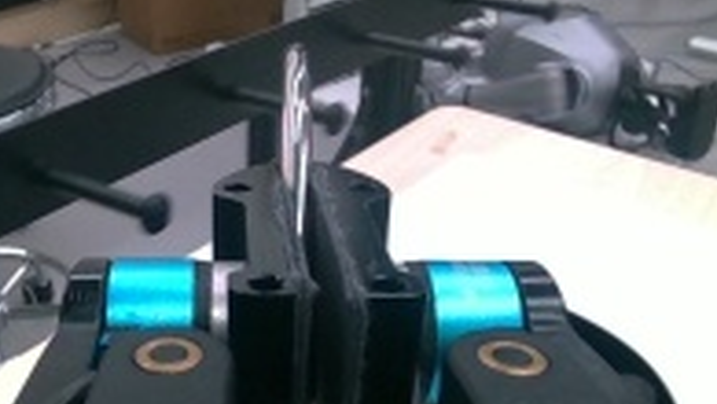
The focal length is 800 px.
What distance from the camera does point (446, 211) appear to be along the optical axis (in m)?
0.534

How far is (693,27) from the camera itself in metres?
2.885

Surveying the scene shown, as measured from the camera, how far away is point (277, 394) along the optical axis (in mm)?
82

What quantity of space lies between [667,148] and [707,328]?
1.608 metres

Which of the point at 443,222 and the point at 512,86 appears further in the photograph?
the point at 512,86

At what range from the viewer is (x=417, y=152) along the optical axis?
2.092 ft

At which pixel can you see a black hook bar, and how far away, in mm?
(182, 119), 213 mm

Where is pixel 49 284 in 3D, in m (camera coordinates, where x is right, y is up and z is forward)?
(-0.555, -0.149, 1.366)

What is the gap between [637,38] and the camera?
2.778m

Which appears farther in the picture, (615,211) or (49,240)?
(49,240)

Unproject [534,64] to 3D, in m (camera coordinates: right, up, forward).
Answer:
(0.392, 0.314, 1.931)

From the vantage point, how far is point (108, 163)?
0.643 feet

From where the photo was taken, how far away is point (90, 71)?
7.830 feet

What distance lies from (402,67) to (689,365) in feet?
3.412

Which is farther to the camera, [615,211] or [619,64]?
[619,64]

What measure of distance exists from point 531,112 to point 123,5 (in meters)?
1.432

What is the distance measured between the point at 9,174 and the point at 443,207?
1.285 feet

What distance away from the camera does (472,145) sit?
2.142ft
